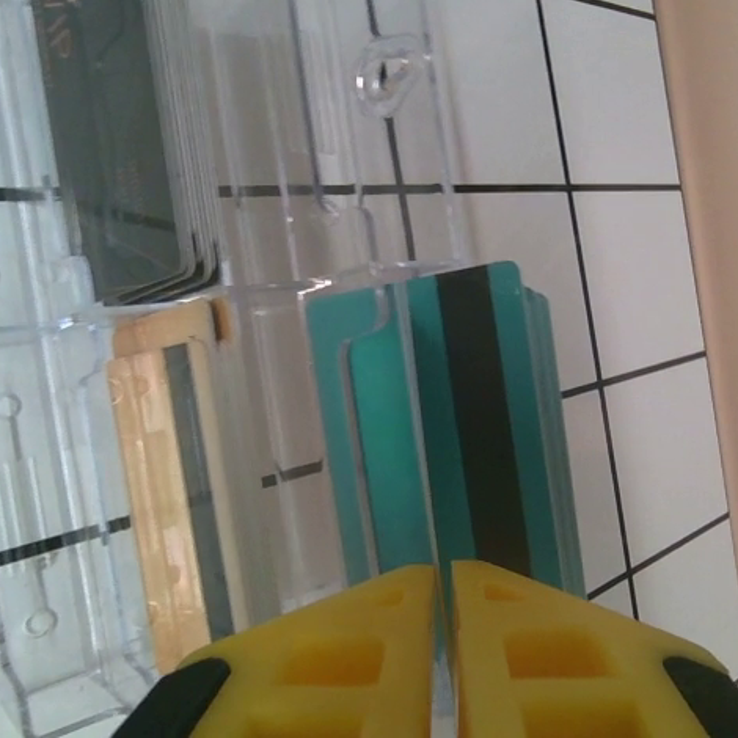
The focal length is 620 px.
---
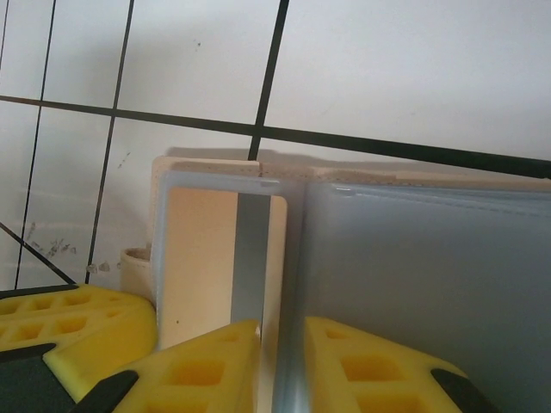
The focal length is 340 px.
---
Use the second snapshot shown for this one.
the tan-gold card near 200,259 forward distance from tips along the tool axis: 1.1 in.
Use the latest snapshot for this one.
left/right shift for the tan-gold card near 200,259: 1.1 in left.
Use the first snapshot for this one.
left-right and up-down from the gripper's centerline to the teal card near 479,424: 0.3 in right, 0.6 in up.
